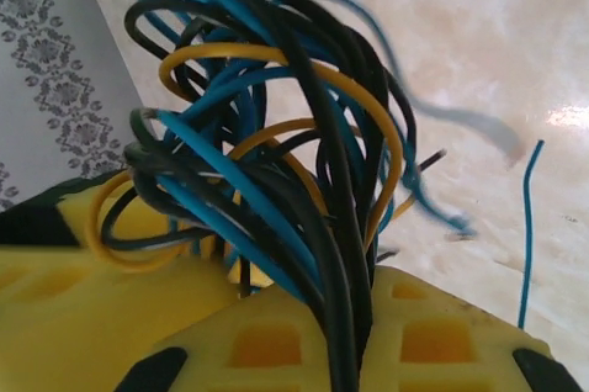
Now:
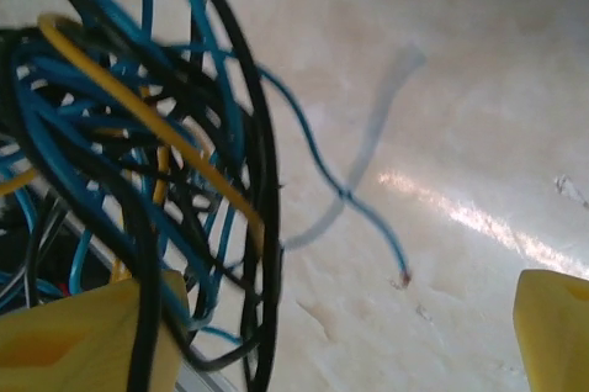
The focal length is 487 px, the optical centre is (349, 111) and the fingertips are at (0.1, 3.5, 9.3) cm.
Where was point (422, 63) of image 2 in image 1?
[509, 24]
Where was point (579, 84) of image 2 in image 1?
out of view
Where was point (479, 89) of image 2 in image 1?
[568, 25]
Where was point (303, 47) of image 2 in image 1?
[408, 51]
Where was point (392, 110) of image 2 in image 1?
[502, 73]
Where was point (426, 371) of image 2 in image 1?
out of view
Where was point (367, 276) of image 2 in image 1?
[544, 219]
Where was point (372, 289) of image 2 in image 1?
[553, 229]
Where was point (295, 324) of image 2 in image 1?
[500, 280]
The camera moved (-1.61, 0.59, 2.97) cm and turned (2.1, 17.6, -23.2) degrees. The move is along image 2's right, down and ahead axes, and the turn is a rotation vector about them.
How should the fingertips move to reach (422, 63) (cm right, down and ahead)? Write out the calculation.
Match in image 1: (509, 24)
Lens distortion: small
With the camera's turn undone = (509, 24) rotated by (-2.1, -17.6, 23.2) degrees = (374, 83)
Disparity in x = 374 - 422 = -48 px
Pixels from centre = 374 - 349 = 25 px
Depth = (focal length * move right - pixels from centre * move ahead) / disparity = (487 * (-1.61) - 25 * 2.97) / (-48) = (-784.07 - 74.25) / (-48) = -858.32 / (-48) = 17.9 cm
Right of the camera = (x - centre x) * depth / focal length = (422 - 349) * 17.9 / 487 = 2.7 cm
Down from the camera = (y - centre y) * depth / focal length = (63 - 111) * 17.9 / 487 = -1.8 cm
From the fingertips = (right, down, depth) - fingertips = (2.7, -1.8, 17.9) - (0.1, 3.5, 9.3) = (2.6, -5.3, 8.6) cm
Is that point where the fingertips would close? no
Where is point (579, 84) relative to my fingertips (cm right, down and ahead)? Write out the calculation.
Match in image 1: out of view, so can't triangulate
Estimated depth ~ 15.1 cm
Right of the camera = (x - centre x) * depth / focal length = (579 - 349) * 15.1 / 487 = 7.1 cm
Down from the camera = (y - centre y) * depth / focal length = (84 - 111) * 15.1 / 487 = -0.8 cm
From the fingertips = (right, down, depth) - fingertips = (7.1, -0.8, 15.1) - (0.1, 3.5, 9.3) = (7.0, -4.3, 5.8) cm
Is that point where the fingertips would close? no
